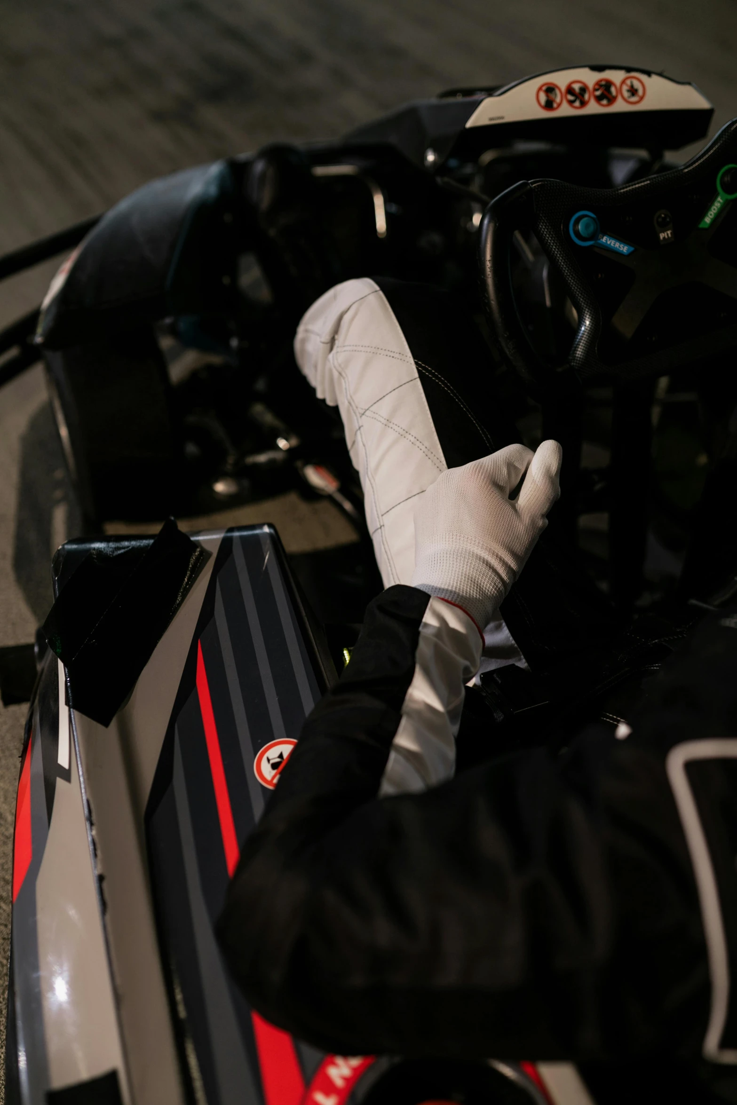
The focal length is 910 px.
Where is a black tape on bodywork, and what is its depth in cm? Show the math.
Position in the image: (118, 616)
Edge pixels: (70, 704), (176, 523)
Size in pixels = sqrt((176 - 70)**2 + (704 - 523)**2) = 210 px
Actual size ~ 15.3 cm
Depth = focal length * actual size / size in pixels = 910 * 15.3 / 210 = 66.3 cm
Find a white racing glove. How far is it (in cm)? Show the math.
Position in the image: (483, 525)
Edge pixels: (439, 595), (545, 441)
Size in pixels = sqrt((545 - 439)**2 + (595 - 441)**2) = 187 px
Actual size ~ 13.8 cm
Depth = focal length * actual size / size in pixels = 910 * 13.8 / 187 = 67.2 cm
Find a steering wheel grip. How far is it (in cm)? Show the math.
Position in the image: (502, 288)
Edge pixels: (497, 196), (548, 386)
Size in pixels = sqrt((548 - 497)**2 + (386 - 196)**2) = 197 px
Actual size ~ 14.9 cm
Depth = focal length * actual size / size in pixels = 910 * 14.9 / 197 = 68.8 cm
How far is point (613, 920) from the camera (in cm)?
44.4
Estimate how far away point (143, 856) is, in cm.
57.7
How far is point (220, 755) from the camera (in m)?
0.622
